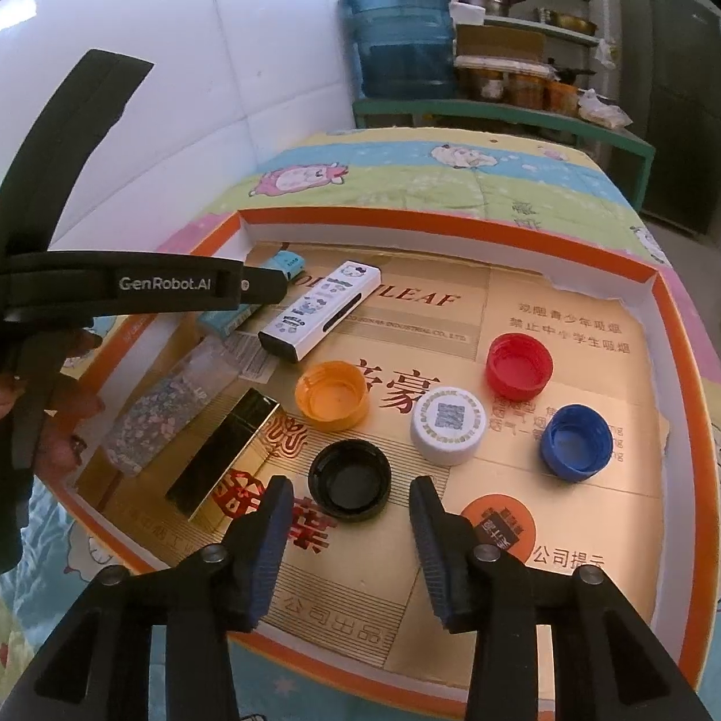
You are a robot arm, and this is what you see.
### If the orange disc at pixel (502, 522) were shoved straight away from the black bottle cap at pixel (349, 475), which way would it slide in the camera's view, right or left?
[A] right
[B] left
A

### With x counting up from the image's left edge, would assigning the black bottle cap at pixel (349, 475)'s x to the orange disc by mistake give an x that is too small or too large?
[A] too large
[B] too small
B

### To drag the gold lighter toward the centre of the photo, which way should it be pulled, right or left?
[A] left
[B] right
B

